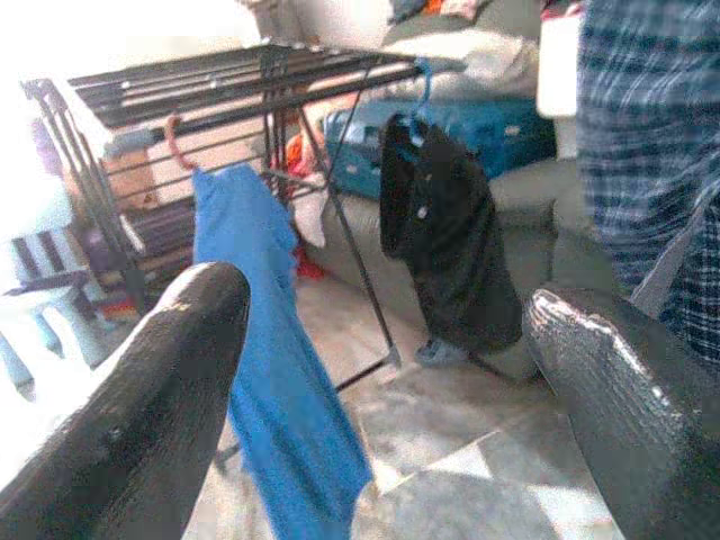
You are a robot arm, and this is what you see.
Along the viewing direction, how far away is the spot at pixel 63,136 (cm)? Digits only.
110.8

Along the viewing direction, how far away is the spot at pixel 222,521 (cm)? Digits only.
96.4

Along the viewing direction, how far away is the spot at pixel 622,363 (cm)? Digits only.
6.9

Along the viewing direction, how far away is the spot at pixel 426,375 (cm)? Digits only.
127.2

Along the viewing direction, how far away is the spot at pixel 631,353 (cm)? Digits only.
6.8

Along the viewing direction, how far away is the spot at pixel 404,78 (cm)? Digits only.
74.3

